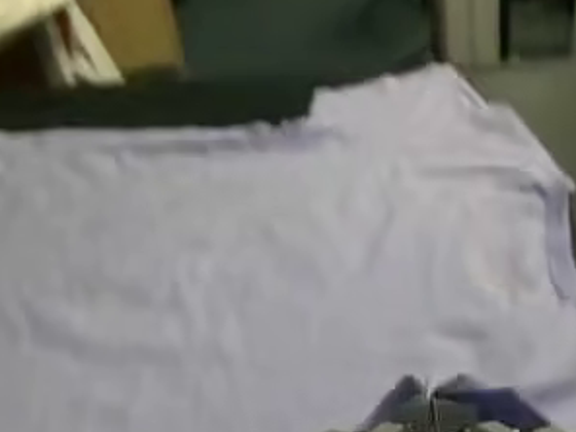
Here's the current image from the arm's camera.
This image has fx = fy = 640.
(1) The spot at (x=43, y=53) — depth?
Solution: The spot at (x=43, y=53) sits about 139.1 centimeters away.
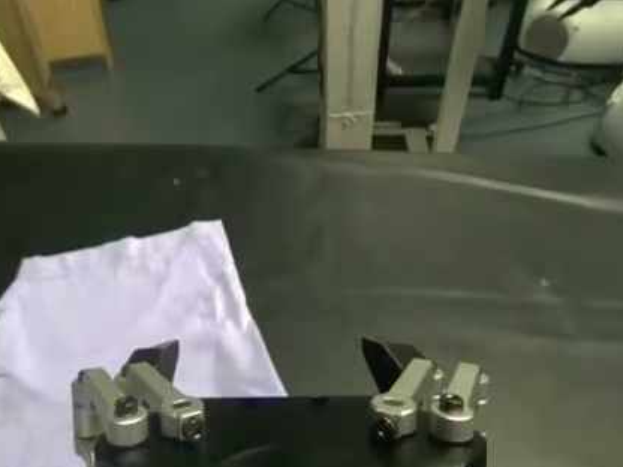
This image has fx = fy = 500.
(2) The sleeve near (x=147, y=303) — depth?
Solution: The sleeve near (x=147, y=303) sits about 31.3 centimeters away.
